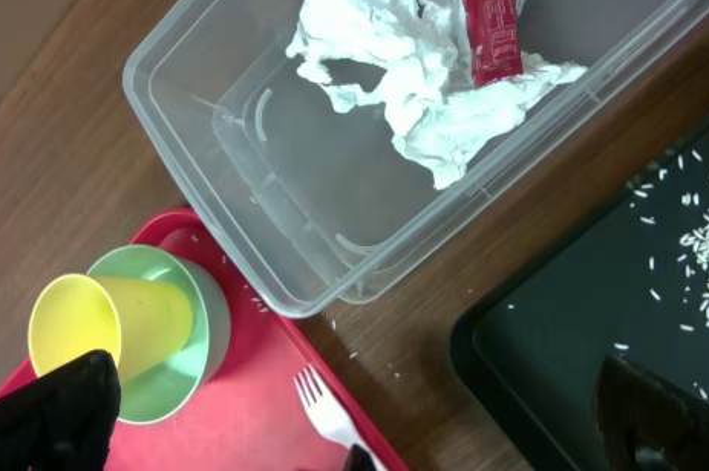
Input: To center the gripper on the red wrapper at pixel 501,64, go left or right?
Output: right
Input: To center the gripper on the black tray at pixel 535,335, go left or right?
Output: right
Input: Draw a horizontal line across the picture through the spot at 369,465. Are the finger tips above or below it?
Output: above
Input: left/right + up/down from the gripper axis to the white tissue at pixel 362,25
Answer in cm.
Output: 0.2 centimetres to the right; 4.1 centimetres up
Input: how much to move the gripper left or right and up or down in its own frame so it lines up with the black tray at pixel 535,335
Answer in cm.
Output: 10.6 centimetres to the right; 12.8 centimetres down
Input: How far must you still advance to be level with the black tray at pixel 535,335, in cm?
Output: 16.3 centimetres
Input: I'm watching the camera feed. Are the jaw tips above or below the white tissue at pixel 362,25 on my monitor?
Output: below
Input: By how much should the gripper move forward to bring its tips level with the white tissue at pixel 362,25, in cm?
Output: 22.9 centimetres
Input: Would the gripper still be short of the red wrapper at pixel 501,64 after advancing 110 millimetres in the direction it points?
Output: yes
